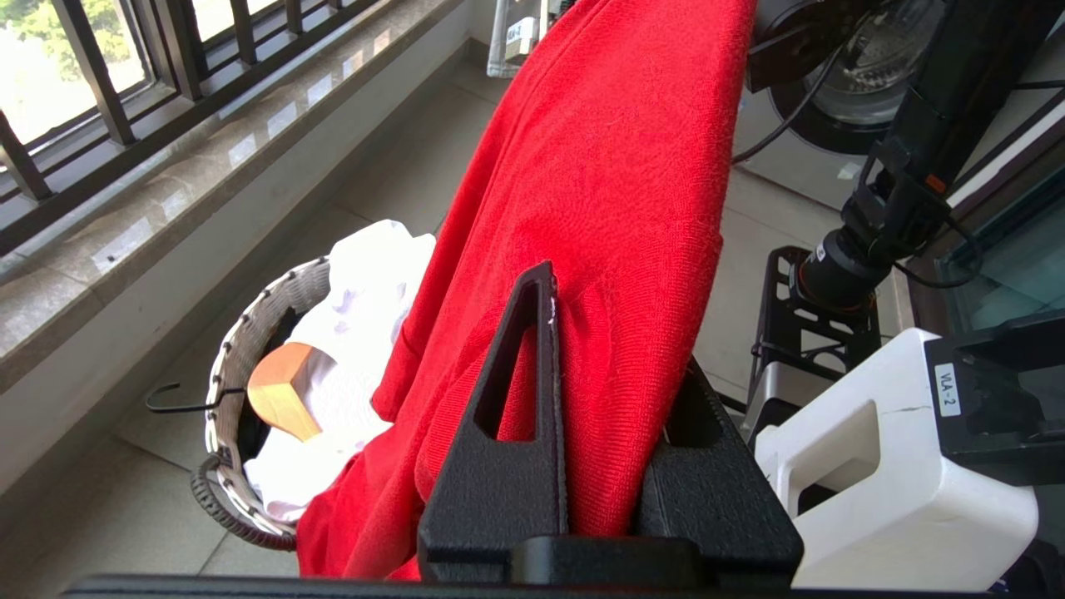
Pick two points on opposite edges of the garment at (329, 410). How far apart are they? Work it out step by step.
Real size ≈ 38.6 cm
Endpoints: (291, 521), (394, 221)
Size in the image = √((394 − 291)² + (521 − 221)²) = 317 px
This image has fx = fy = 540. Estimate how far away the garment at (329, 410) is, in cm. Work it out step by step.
Distance from the camera = focal length × real size / size in the image = 540 × 38.6 / 317 = 65.8 cm
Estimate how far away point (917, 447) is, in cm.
34.3
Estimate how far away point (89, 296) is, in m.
0.677
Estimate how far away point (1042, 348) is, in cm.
33.4
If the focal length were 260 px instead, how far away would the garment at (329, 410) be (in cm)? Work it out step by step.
Distance from the camera = focal length × real size / size in the image = 260 × 38.6 / 317 = 31.7 cm
